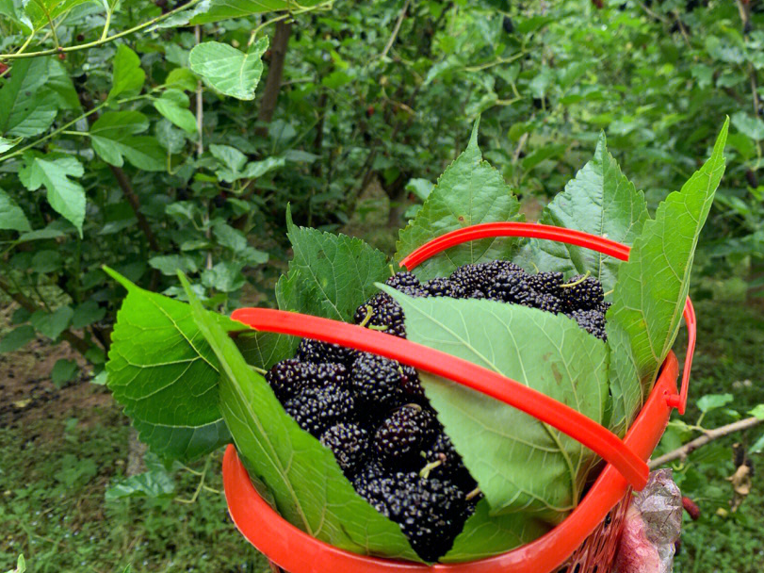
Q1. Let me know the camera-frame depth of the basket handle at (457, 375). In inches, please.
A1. approx. 11.6in

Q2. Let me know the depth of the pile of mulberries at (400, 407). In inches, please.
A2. approx. 15.0in

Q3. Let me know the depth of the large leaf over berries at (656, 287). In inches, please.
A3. approx. 15.3in

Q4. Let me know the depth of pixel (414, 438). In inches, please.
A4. approx. 14.3in

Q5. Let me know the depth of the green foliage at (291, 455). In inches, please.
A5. approx. 12.4in

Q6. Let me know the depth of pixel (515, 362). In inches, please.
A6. approx. 13.2in

